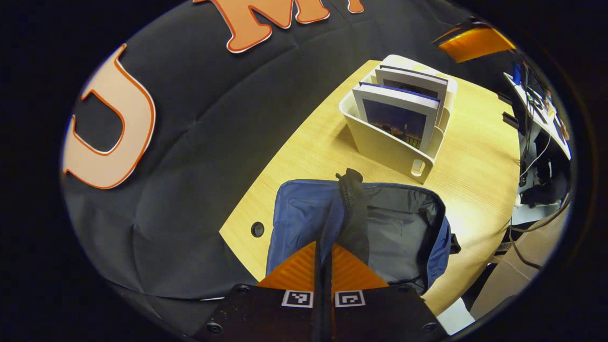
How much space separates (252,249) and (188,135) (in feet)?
1.428

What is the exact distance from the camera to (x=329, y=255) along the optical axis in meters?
0.111

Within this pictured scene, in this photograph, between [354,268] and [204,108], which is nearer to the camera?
[354,268]

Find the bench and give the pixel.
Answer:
[472,156]

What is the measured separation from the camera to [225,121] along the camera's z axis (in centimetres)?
36.8

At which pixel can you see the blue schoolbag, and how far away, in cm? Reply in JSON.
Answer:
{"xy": [302, 220], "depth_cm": 36.5}

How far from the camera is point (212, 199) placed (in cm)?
47.6

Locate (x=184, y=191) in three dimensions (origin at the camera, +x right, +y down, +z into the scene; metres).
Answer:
(-0.321, 0.057, 0.371)

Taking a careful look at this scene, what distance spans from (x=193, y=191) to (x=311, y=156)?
38.5 centimetres

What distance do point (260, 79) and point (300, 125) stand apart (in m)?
0.293

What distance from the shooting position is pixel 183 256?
390mm

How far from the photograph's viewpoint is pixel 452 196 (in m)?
0.309

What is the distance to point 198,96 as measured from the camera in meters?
0.273

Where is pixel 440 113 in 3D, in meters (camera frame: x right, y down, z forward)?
(0.291, -0.147, 0.261)

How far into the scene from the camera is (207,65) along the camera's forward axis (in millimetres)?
239

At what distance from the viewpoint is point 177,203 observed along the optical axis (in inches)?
14.35

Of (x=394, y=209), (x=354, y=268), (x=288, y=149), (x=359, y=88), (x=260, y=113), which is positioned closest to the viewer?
(x=354, y=268)
